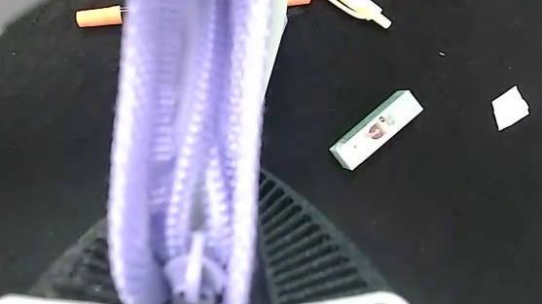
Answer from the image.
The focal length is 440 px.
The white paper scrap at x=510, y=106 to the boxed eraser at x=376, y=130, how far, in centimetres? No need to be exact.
10
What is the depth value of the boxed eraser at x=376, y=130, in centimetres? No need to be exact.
28
